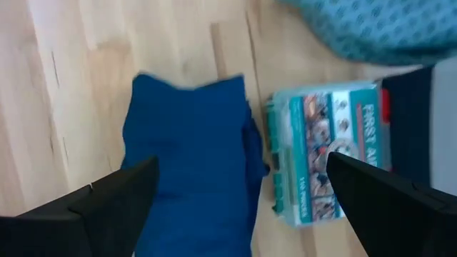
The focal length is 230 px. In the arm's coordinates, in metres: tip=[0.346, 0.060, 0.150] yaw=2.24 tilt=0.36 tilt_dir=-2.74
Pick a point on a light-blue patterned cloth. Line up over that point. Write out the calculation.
Light-blue patterned cloth: pixel (388, 32)
Going straight down, the gripper lands at: (229, 147)
Error right in the picture ~ 0.173 m
Error up in the picture ~ 0.118 m
Picture right, in the arm's axes = (cos(yaw), sin(yaw)) = (cos(2.24), sin(2.24)) = (-0.620, 0.784)
Picture up, in the arm's axes = (-sin(yaw), cos(yaw)) = (-0.784, -0.620)
Move = error right * picture right + error up * picture up = 0.173 * (-0.620, 0.784) + 0.118 * (-0.784, -0.620) = (-0.200, 0.062) m
Target = tip + move = (0.346, 0.060) + (-0.200, 0.062) = (0.146, 0.122) m
Length of the move = sqrt((-0.200)**2 + 0.062**2) = 0.209 m
Lined up already (within 0.02 m)? 0.209 >= 0.02, so no
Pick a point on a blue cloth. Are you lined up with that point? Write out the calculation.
Blue cloth: pixel (189, 127)
Going straight down, the gripper lands at: (229, 147)
Error right in the picture ~ -0.034 m
Error up in the picture ~ 0.017 m
Picture right, in the arm's axes = (cos(yaw), sin(yaw)) = (cos(2.24), sin(2.24)) = (-0.620, 0.784)
Picture up, in the arm's axes = (-sin(yaw), cos(yaw)) = (-0.784, -0.620)
Move = error right * picture right + error up * picture up = -0.034 * (-0.620, 0.784) + 0.017 * (-0.784, -0.620) = (0.008, -0.037) m
Target = tip + move = (0.346, 0.060) + (0.008, -0.037) = (0.354, 0.023) m
Length of the move = sqrt(0.008**2 + (-0.037)**2) = 0.038 m
Lined up (within 0.02 m)? 0.038 >= 0.02, so no
